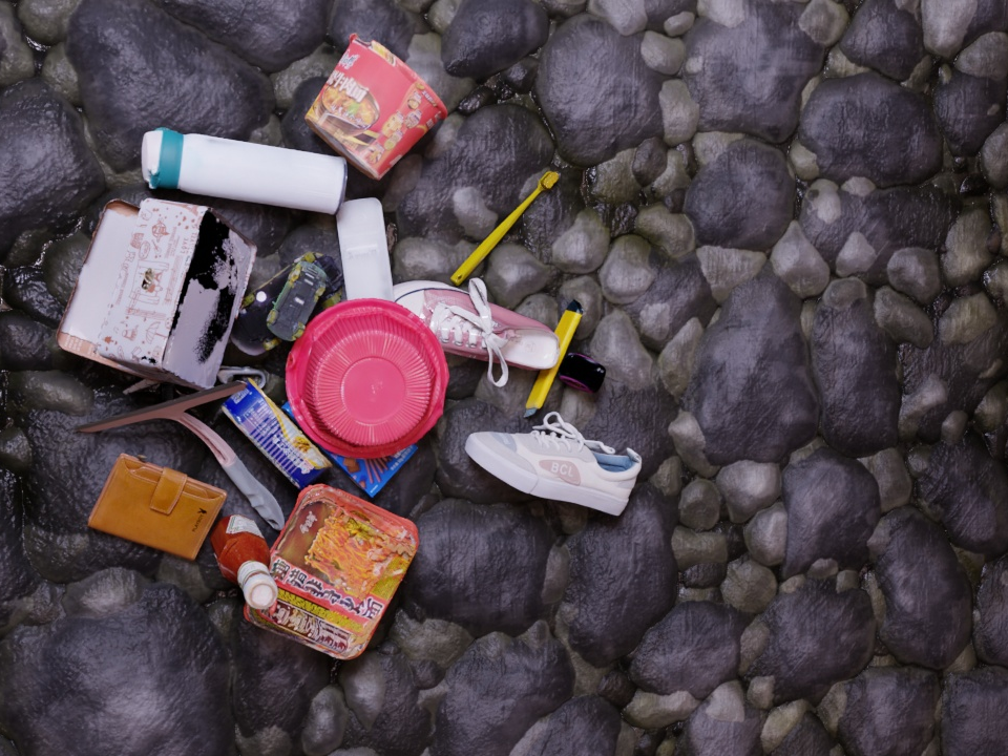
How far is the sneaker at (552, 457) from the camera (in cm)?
121.5
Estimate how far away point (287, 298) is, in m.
1.10
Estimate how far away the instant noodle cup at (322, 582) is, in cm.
115.8
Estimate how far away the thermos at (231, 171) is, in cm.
108.1
